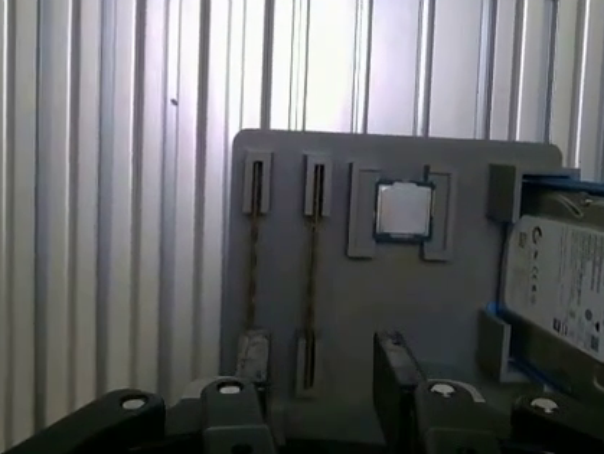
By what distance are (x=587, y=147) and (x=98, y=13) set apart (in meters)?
0.320

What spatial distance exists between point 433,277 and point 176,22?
0.740 feet

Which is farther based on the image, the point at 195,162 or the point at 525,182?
the point at 195,162

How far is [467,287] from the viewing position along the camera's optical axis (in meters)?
0.366

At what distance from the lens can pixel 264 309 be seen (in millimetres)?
358

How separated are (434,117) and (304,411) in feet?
0.667

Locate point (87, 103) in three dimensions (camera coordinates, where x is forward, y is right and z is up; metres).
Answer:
(0.345, -0.134, 0.077)

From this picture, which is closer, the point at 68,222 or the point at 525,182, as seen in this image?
the point at 525,182

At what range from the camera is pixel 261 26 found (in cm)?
34.5

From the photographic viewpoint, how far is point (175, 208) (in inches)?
14.05

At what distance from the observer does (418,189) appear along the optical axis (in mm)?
344

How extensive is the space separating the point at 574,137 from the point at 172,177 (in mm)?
258

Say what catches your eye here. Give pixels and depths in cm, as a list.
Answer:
- grey holder (374, 301): 36.3 cm
- table (78, 201): 35.3 cm

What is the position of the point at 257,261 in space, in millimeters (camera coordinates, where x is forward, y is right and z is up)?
(354, -28, -21)

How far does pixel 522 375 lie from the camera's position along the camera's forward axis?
33.4cm

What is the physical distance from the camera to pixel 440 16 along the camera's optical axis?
1.151 feet

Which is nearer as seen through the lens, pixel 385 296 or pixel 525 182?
pixel 525 182

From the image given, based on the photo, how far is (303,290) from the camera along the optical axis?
1.176ft
